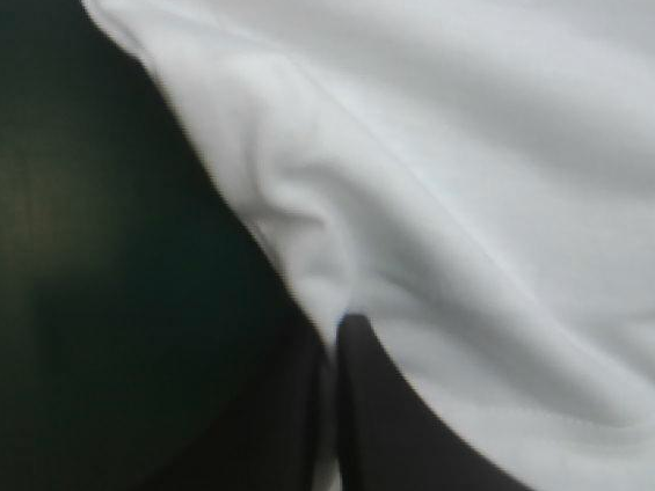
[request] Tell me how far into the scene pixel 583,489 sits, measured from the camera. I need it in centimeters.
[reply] Around 13.3 cm.
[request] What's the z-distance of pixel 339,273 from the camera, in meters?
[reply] Pixel 339,273 sits about 0.112 m away.
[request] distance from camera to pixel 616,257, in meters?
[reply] Pixel 616,257 sits about 0.120 m away.
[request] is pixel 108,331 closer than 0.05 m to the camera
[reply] no
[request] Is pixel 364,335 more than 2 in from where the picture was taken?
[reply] yes
